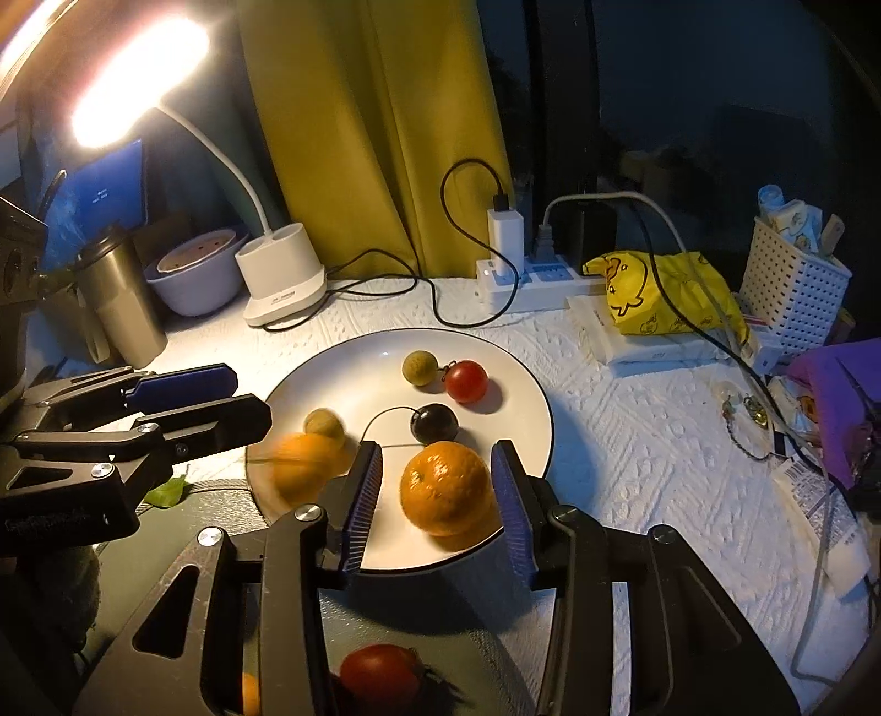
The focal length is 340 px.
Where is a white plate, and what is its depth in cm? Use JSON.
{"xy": [356, 379], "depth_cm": 24.2}
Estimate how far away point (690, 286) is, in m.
0.209
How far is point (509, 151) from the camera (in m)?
0.317
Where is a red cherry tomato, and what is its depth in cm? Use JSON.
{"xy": [466, 381], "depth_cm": 21.0}
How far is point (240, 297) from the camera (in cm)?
39.7
